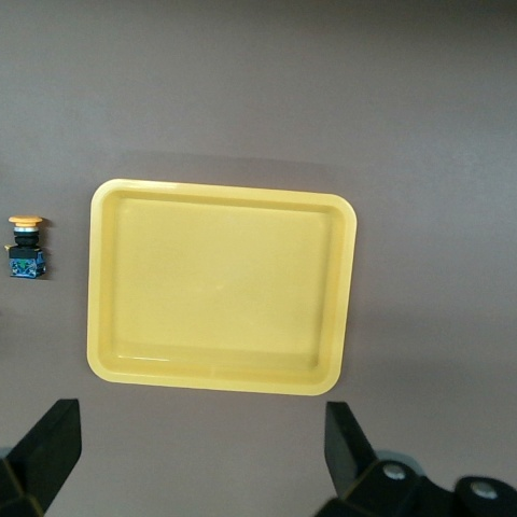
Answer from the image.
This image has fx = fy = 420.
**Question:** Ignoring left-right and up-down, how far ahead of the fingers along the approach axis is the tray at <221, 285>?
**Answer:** 39.7cm.

